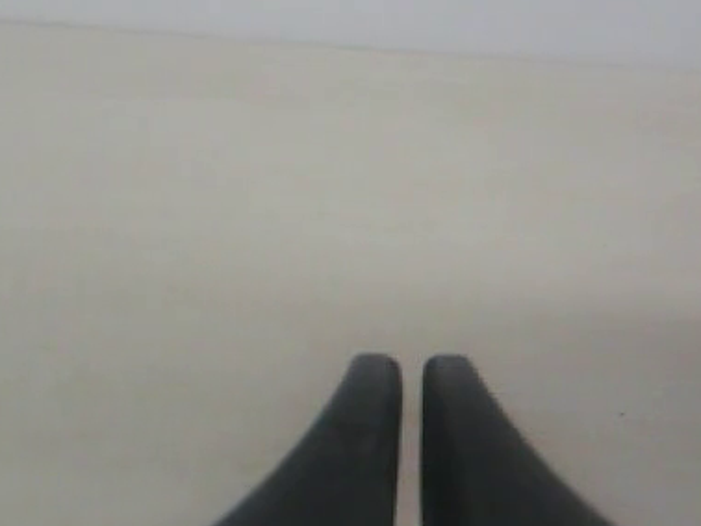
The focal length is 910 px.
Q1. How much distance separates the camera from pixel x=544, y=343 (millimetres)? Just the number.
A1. 404

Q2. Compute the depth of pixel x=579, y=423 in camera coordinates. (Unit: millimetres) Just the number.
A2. 367

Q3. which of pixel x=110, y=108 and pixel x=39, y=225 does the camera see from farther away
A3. pixel x=110, y=108

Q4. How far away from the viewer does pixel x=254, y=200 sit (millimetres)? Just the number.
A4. 494

